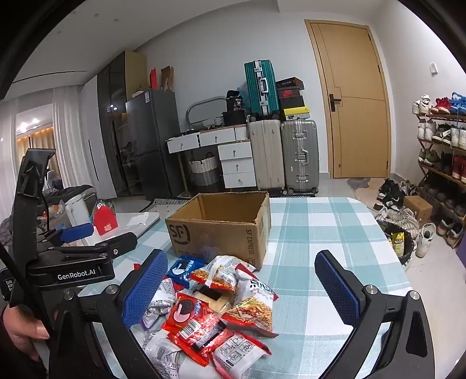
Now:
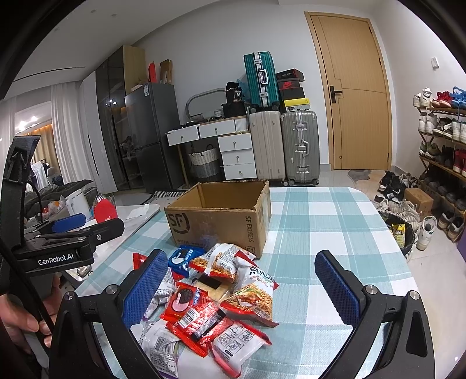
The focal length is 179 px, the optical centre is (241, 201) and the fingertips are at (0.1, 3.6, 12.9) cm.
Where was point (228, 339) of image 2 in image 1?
[229, 350]
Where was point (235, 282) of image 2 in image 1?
[236, 294]
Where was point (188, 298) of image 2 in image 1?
[189, 309]
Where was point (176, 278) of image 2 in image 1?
[177, 289]
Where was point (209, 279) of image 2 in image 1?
[210, 290]
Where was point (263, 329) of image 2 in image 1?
[263, 339]
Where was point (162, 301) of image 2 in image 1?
[163, 311]
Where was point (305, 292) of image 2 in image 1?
[304, 303]
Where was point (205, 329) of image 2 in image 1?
[206, 340]
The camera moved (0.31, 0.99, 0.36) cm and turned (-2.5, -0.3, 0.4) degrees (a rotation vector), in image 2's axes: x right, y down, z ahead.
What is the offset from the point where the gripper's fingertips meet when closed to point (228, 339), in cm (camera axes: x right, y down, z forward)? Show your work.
Match in image 1: (229, 350)
Lens distortion: too large to triangulate
Depth ≈ 18.3 cm
Right of the camera ≈ -1.6 cm
Down from the camera ≈ 18.1 cm
From the fingertips = (right, down, depth) - fingertips = (-1.6, 18.1, 18.3) - (0.1, 3.6, 12.9) = (-1.7, 14.5, 5.4) cm
Would the fingertips close on that exact spot? no
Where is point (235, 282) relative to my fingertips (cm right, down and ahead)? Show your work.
Match in image 1: (236, 294)
Lens distortion: too large to triangulate
Depth ≈ 26.2 cm
Right of the camera ≈ -0.9 cm
Down from the camera ≈ 12.8 cm
From the fingertips = (right, down, depth) - fingertips = (-0.9, 12.8, 26.2) - (0.1, 3.6, 12.9) = (-1.0, 9.2, 13.3) cm
Would the fingertips close on that exact spot? no
